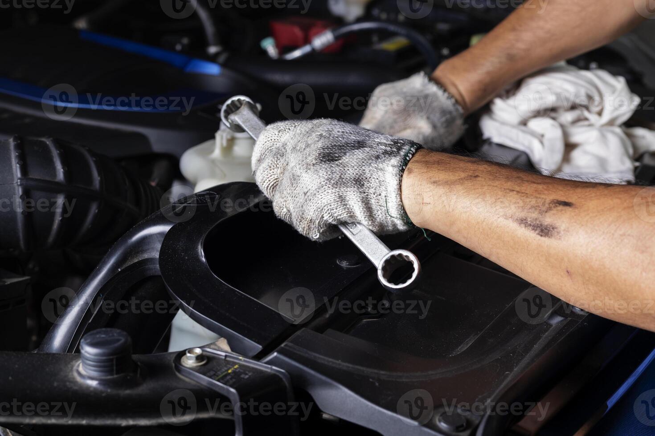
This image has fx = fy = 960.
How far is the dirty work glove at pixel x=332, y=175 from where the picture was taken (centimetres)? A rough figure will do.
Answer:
The camera is 78 centimetres from the dirty work glove at pixel x=332, y=175.
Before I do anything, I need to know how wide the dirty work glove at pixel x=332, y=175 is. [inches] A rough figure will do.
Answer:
4 inches or so.
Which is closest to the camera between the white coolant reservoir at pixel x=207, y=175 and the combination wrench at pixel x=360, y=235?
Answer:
The combination wrench, it seems.
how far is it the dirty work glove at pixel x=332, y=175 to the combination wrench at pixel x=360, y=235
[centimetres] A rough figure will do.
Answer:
It comes to 5 centimetres.
